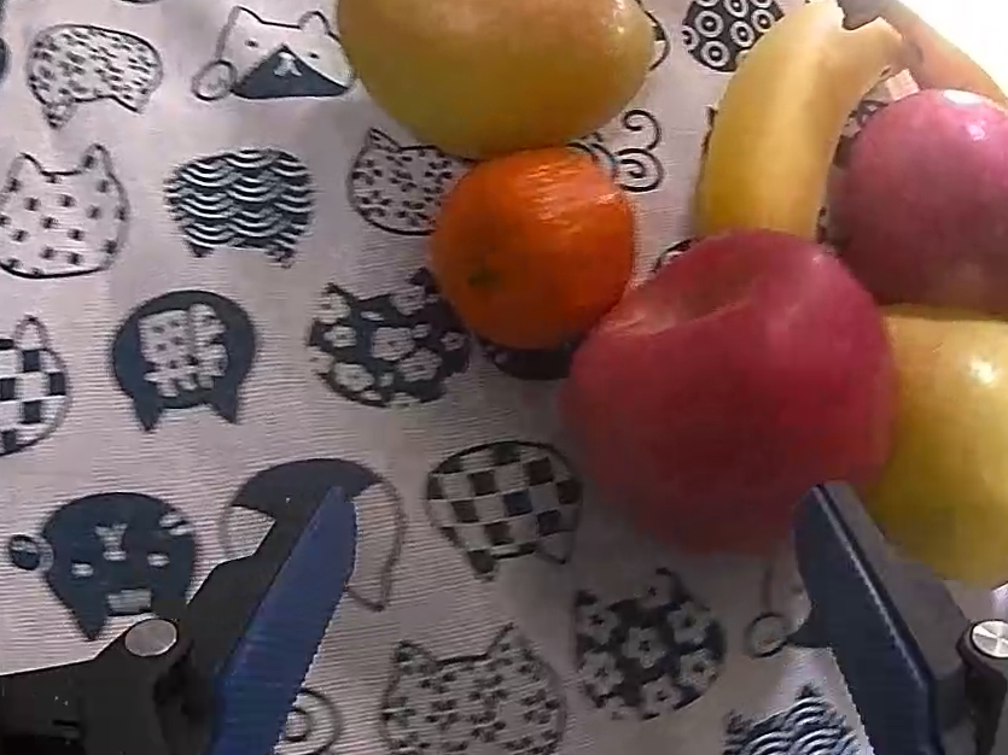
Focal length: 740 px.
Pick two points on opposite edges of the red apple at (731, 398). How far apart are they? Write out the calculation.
Real size ≈ 6.8 cm
Endpoints: (600, 491), (872, 299)
Size in the image = √((872 − 600)² + (491 − 299)²) = 333 px
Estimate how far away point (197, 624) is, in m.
0.076
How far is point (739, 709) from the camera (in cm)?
16.6
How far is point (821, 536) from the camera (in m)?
0.103
